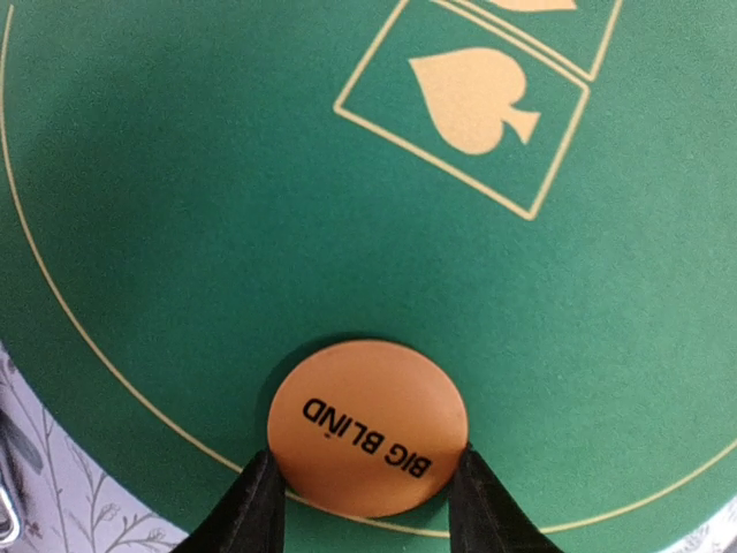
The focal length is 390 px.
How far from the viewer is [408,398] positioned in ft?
0.288

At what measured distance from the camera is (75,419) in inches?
3.75

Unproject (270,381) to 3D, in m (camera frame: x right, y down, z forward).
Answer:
(-0.024, 0.028, 0.093)

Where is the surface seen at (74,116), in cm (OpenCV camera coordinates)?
(-8.6, -4.6, 8.8)

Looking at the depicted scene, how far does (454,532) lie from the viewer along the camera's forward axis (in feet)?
0.219

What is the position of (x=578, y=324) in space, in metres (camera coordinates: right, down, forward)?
(0.056, 0.014, 0.092)

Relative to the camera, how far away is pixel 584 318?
0.301 ft

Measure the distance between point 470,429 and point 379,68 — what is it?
9.4 cm

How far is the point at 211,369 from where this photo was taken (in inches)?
3.67

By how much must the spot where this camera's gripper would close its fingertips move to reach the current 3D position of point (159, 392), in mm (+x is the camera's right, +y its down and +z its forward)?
(-57, -19, 0)

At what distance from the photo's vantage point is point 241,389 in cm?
9.4

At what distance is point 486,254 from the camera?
0.298 ft

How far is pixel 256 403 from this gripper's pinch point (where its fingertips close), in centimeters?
3.3

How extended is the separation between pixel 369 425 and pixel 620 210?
8.6cm

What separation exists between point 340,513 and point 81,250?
0.104 meters

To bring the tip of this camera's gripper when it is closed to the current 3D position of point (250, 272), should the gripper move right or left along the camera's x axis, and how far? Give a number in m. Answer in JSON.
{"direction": "left", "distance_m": 0.028}

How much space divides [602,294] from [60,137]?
0.161m

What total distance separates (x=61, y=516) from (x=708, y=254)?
0.249 meters

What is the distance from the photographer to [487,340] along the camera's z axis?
92mm

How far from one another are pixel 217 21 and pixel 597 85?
105 millimetres

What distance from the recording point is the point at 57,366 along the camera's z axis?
94mm

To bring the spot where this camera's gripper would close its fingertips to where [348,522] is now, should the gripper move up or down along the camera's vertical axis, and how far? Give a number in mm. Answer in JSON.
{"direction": "down", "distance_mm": 20}
